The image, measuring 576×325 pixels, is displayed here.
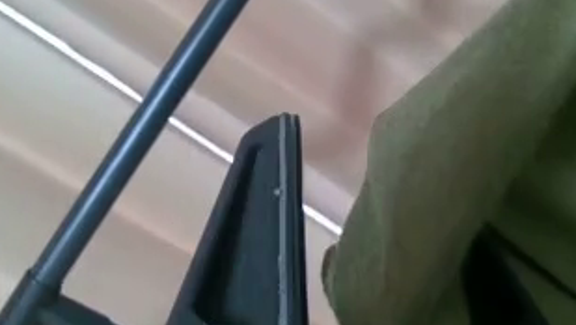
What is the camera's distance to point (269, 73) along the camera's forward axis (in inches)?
24.72

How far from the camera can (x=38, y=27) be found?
549 mm

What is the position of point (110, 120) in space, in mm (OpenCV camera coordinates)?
(-175, -41, 597)

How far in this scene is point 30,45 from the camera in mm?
552

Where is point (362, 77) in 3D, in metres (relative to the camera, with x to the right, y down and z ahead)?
(0.081, -0.094, 0.684)

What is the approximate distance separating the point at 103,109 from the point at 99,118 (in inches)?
0.41

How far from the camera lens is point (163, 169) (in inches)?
24.57

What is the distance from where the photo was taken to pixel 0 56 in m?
0.550

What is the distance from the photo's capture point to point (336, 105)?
676 millimetres

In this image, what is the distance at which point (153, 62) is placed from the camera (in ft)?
1.919

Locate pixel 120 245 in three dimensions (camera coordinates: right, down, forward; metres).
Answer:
(-0.178, 0.087, 0.640)

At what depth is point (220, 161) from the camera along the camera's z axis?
2.060 ft

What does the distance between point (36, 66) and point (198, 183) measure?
0.192 m

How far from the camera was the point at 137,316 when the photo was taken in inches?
25.32

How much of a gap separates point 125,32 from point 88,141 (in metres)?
0.112
